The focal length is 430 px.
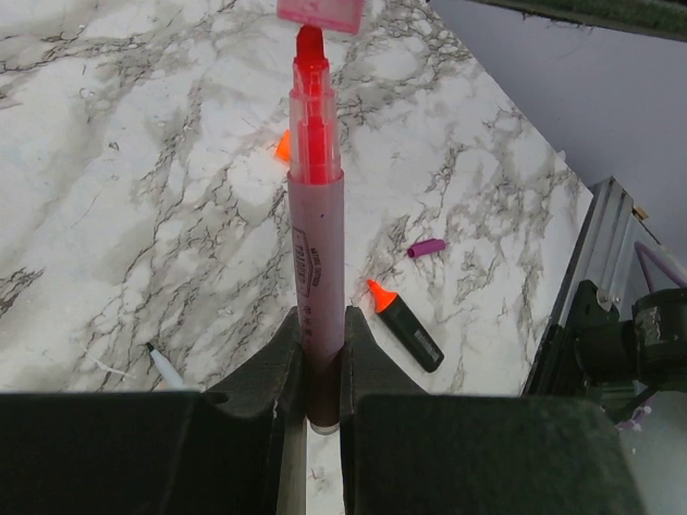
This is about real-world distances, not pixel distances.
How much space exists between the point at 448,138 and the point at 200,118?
0.925ft

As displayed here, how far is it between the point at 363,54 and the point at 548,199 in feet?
0.992

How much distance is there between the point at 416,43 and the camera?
52.9cm

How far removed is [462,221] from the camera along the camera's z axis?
0.465 metres

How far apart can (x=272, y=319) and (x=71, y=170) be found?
174 millimetres

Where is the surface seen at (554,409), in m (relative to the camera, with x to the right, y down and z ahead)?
(0.017, 0.012, 0.033)

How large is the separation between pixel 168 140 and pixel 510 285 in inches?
14.58

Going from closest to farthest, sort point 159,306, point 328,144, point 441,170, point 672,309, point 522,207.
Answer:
point 328,144 < point 159,306 < point 672,309 < point 441,170 < point 522,207

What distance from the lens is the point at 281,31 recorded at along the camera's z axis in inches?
16.82

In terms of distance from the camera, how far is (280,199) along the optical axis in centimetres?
36.5

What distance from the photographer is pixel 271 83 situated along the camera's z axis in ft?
1.314

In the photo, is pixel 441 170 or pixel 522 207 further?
pixel 522 207

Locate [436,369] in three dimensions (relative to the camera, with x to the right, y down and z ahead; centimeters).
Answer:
(8.2, 9.9, 37.5)

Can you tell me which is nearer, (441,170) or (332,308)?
(332,308)

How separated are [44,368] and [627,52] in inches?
26.96

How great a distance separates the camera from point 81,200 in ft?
0.951

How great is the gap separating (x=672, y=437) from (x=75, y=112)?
0.719 m

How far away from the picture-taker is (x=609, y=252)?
0.587 m

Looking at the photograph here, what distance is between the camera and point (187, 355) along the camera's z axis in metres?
0.291

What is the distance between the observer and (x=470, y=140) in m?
0.519

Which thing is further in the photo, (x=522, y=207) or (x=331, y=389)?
(x=522, y=207)

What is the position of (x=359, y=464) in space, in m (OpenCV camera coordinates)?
(0.001, 0.015, 0.031)

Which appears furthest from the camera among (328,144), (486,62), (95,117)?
(486,62)
